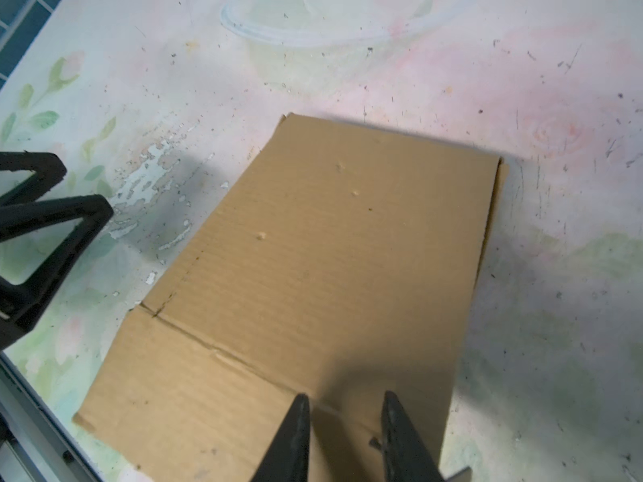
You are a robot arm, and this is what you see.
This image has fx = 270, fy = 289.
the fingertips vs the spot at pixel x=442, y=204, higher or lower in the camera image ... lower
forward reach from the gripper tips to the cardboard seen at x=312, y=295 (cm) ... 4.2
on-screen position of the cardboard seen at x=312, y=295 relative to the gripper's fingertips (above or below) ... above
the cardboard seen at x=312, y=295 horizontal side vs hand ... left
